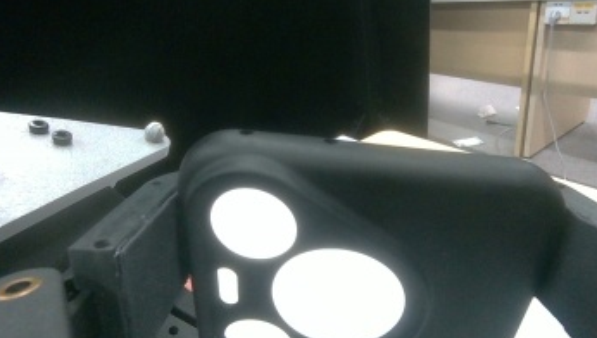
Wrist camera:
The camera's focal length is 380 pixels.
[INFO] farther from camera (the point at (185,130) vs the black phone case at (363,249)): The point at (185,130)
